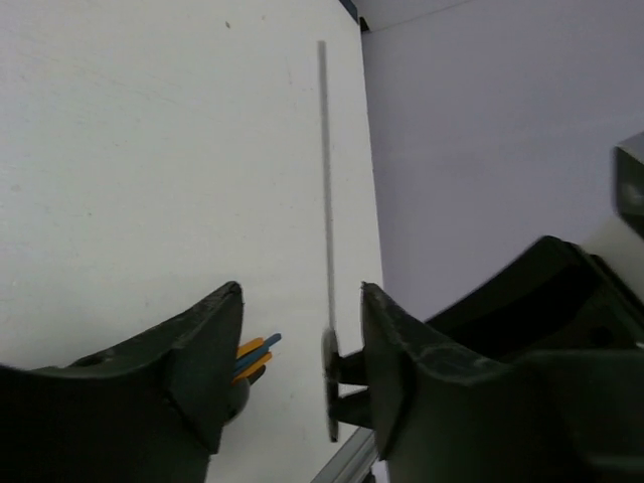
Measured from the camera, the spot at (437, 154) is 28.4 in away.
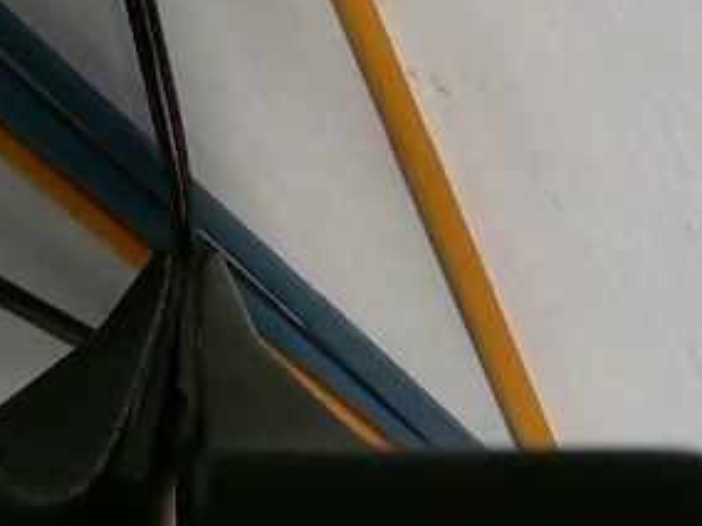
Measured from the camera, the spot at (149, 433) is 3.2 in away.
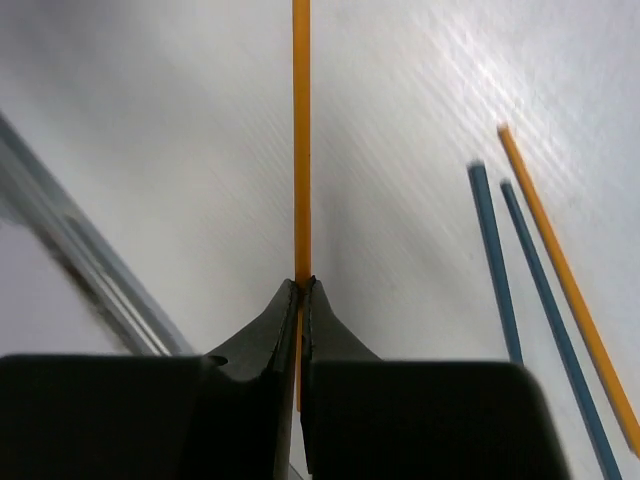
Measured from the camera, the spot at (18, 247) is 11.5 in away.
